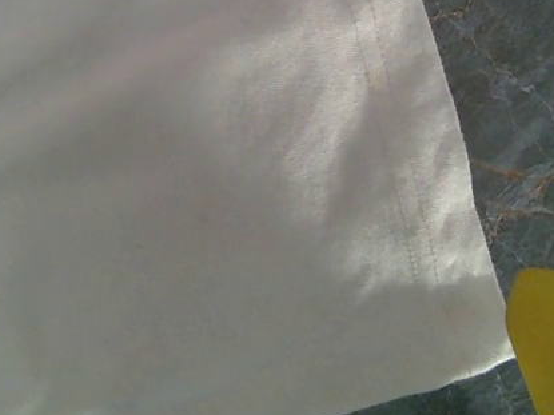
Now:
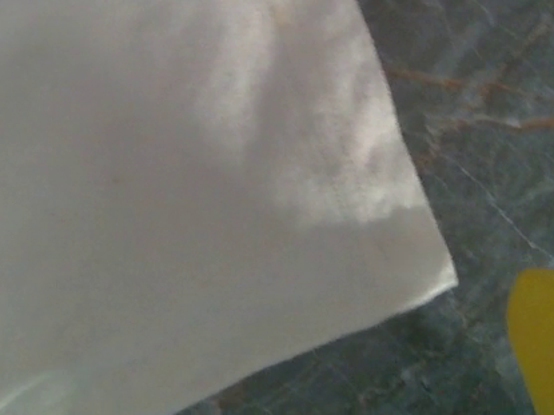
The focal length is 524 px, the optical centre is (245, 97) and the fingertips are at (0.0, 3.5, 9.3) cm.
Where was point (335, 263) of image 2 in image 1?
[402, 323]
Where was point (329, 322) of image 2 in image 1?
[389, 383]
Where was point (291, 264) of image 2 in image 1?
[360, 320]
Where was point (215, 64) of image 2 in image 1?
[309, 121]
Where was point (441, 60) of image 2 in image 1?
[504, 152]
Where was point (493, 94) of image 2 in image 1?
[551, 187]
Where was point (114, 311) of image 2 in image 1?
[184, 349]
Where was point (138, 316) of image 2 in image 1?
[206, 357]
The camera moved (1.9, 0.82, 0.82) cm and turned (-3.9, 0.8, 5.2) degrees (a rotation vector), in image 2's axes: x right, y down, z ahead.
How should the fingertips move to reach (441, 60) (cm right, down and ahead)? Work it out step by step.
In image 1: (504, 152)
Lens distortion: small
With the camera's turn undone = (504, 152) rotated by (3.9, -0.8, -5.2) degrees = (496, 93)
Shift in x = 496 - 441 = 55 px
Pixels from centre = 496 - 245 = 251 px
Depth = (focal length * move right - pixels from centre * move ahead) / shift = (524 * 1.9 - 251 * 0.82) / 55 = (995.6 - 205.82) / 55 = 789.78 / 55 = 14.4 cm
Right of the camera = (x - centre x) * depth / focal length = (441 - 245) * 14.4 / 524 = 5.4 cm
Down from the camera = (y - centre y) * depth / focal length = (60 - 97) * 14.4 / 524 = -1.0 cm
From the fingertips = (right, down, depth) - fingertips = (5.4, -1.0, 14.4) - (0.0, 3.5, 9.3) = (5.4, -4.5, 5.1) cm
Would the fingertips close on that exact spot? no
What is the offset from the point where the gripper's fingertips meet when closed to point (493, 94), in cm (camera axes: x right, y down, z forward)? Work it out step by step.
In image 1: (551, 187)
Lens distortion: small
With the camera's turn undone = (551, 187) rotated by (3.9, -0.8, -5.2) degrees = (544, 123)
Shift in x = 544 - 493 = 51 px
Pixels from centre = 544 - 245 = 299 px
Depth = (focal length * move right - pixels from centre * move ahead) / shift = (524 * 1.9 - 299 * 0.82) / 51 = (995.6 - 245.18) / 51 = 750.42 / 51 = 14.7 cm
Right of the camera = (x - centre x) * depth / focal length = (493 - 245) * 14.7 / 524 = 7.0 cm
Down from the camera = (y - centre y) * depth / focal length = (94 - 97) * 14.7 / 524 = -0.1 cm
From the fingertips = (right, down, depth) - fingertips = (7.0, -0.1, 14.7) - (0.0, 3.5, 9.3) = (7.0, -3.6, 5.4) cm
Would the fingertips close on that exact spot? no
